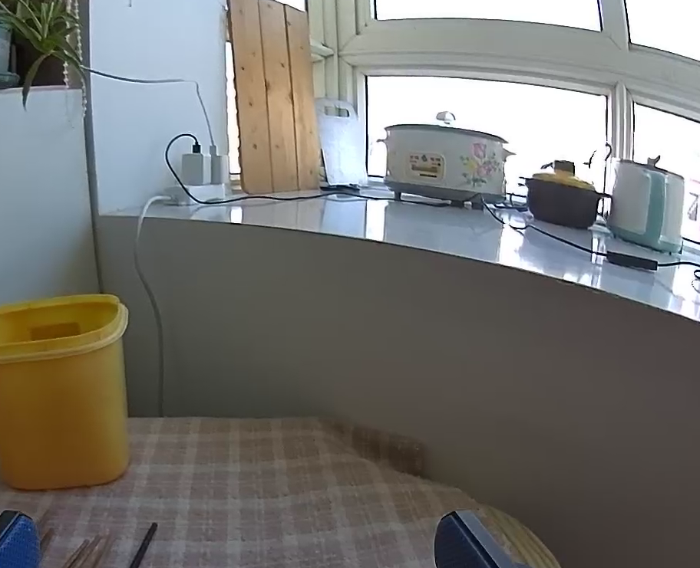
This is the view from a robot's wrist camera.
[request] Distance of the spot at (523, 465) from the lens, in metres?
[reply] 0.355 metres
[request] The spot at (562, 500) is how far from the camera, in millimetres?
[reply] 334 millimetres
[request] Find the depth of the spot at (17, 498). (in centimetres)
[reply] 26.2 centimetres
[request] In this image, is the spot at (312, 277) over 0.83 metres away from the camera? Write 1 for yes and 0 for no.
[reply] 0
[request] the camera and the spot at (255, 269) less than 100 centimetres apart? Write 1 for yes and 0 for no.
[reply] 1
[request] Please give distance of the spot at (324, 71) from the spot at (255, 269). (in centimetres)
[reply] 79.9 centimetres
